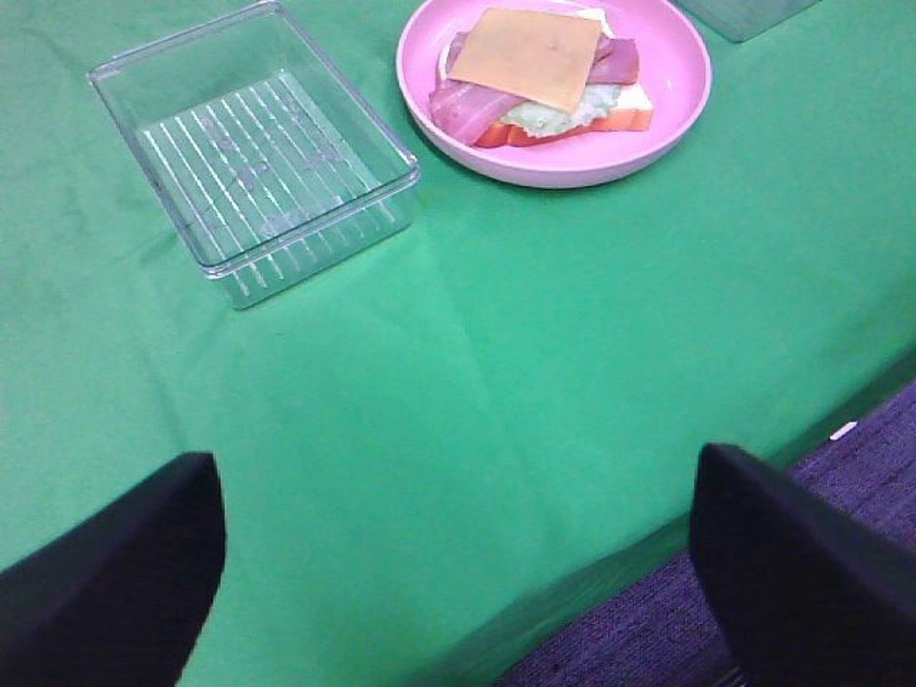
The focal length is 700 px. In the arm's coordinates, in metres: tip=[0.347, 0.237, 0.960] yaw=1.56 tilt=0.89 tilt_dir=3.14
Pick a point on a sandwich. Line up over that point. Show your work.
Sandwich: pixel (530, 78)
Where the gripper would land: (443, 640)
Error right in the picture: about 0.050 m
Error up in the picture: about 0.331 m
Picture right, in the arm's axes = (cos(yaw), sin(yaw)) = (cos(1.56), sin(1.56)) = (0.011, 1.000)
Picture up, in the arm's axes = (-sin(yaw), cos(yaw)) = (-1.000, 0.011)
Move = error right * picture right + error up * picture up = 0.050 * (0.011, 1.000) + 0.331 * (-1.000, 0.011) = (-0.330, 0.054) m
New position = tip + move = (0.347, 0.237) + (-0.330, 0.054) = (0.017, 0.291) m
Length of the move = sqrt((-0.330)^2 + 0.054^2) = 0.334 m
Lined up to begin with (within 0.02 m)? 0.334 >= 0.02, so no
